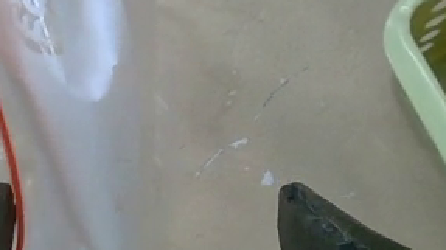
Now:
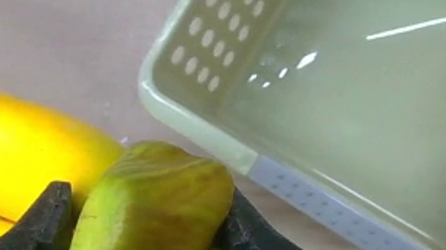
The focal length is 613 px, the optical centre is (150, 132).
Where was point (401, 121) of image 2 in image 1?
out of view
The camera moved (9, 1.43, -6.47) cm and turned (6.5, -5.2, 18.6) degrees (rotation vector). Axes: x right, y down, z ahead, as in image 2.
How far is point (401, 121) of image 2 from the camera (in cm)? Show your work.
Same point in image 1: out of view, so can't triangulate
Estimated depth ≈ 29.5 cm
